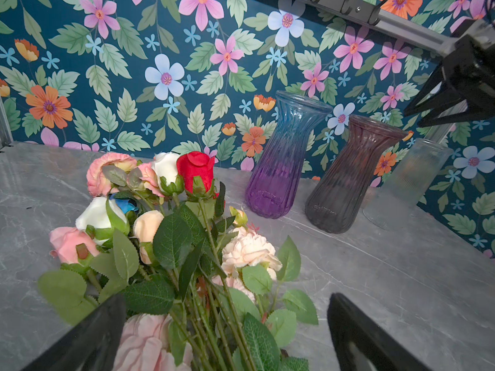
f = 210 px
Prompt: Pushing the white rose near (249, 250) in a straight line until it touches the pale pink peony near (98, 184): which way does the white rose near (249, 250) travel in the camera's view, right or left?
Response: left

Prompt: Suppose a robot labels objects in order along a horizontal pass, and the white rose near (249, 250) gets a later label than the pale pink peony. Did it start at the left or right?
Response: left

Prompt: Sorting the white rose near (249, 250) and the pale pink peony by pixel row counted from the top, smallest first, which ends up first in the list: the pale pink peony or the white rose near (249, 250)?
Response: the pale pink peony

